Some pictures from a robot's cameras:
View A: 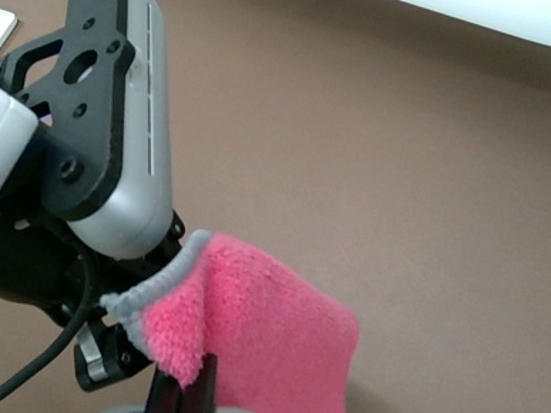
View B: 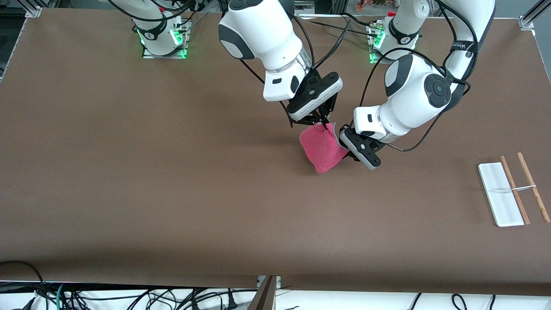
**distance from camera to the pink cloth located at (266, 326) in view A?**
18.4cm, roughly.

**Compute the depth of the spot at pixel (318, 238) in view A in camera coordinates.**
About 58.5cm from the camera.

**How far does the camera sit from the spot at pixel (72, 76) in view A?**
About 18.7cm.

